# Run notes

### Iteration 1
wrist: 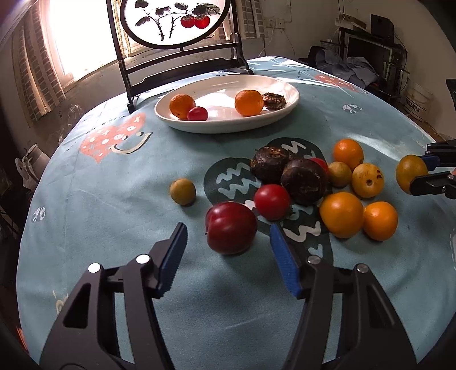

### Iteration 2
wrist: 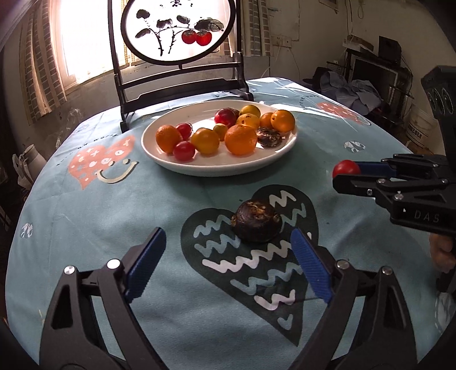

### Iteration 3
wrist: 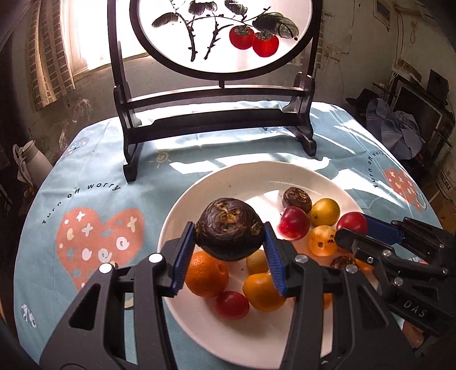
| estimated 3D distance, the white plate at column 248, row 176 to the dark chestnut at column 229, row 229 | 15.1 cm. |
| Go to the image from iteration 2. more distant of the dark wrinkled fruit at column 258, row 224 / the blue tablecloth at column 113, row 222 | The blue tablecloth. |
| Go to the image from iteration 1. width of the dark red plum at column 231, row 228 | 3.5 cm. |
